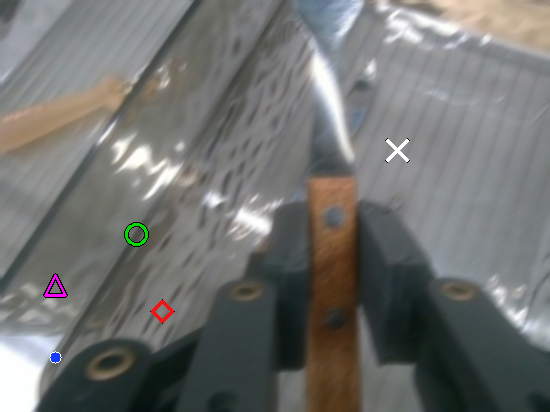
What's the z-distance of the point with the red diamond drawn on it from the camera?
0.161m
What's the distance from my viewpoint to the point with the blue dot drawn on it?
0.113m
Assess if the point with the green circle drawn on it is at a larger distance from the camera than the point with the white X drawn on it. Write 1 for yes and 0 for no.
0
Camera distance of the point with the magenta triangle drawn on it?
0.147m
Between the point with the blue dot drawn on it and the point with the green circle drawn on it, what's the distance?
0.042m
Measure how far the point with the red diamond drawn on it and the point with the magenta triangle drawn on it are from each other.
0.041m
